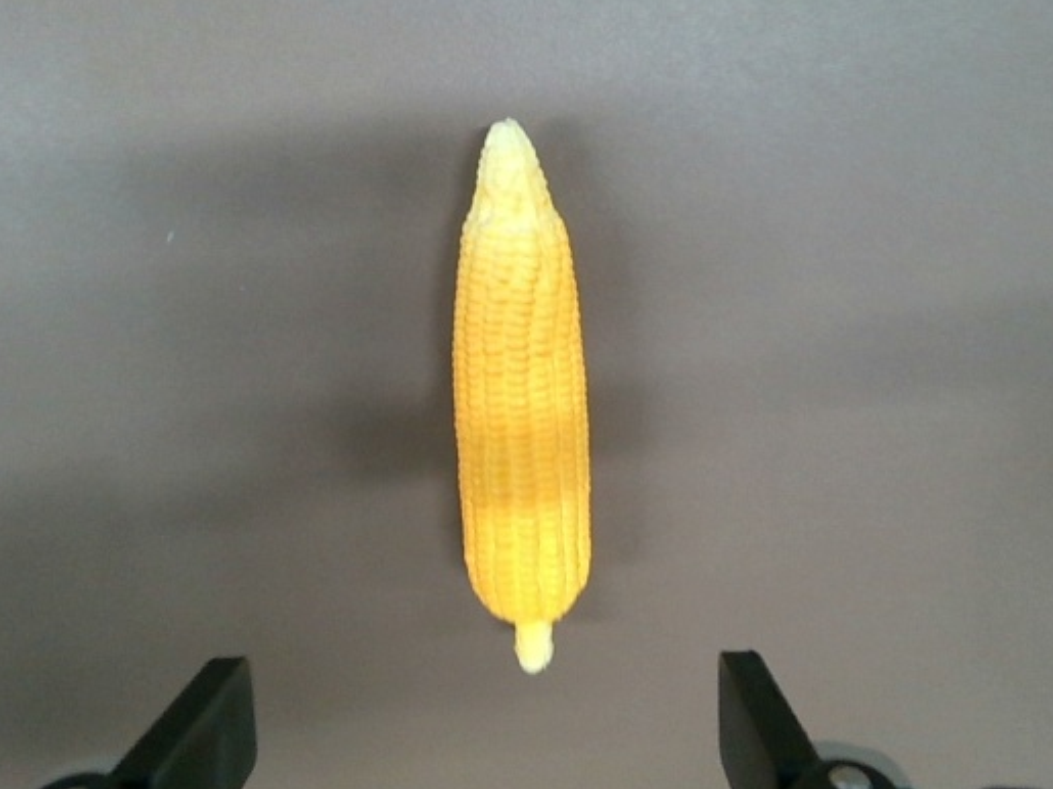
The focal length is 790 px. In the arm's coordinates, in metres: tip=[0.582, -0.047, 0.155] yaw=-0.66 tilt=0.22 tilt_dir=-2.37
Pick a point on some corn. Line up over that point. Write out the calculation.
Corn: pixel (524, 434)
Going straight down, the gripper lands at: (516, 431)
Gap right in the picture ≈ 0.003 m
Gap up in the picture ≈ -0.002 m
Picture right, in the arm's axes = (cos(yaw), sin(yaw)) = (cos(-0.66), sin(-0.66)) = (0.790, -0.613)
Picture up, in the arm's axes = (-sin(yaw), cos(yaw)) = (0.613, 0.790)
Move = gap right · picture right + gap up · picture up = 0.003 · (0.790, -0.613) + (-0.002) · (0.613, 0.790) = (0.001, -0.003) m
Target = tip + move = (0.582, -0.047) + (0.001, -0.003) = (0.583, -0.050) m
Distance to move = √(0.001² + (-0.003)²) = 0.003 m
Lined up before the move (within 0.02 m)? 0.003 < 0.02, so yes
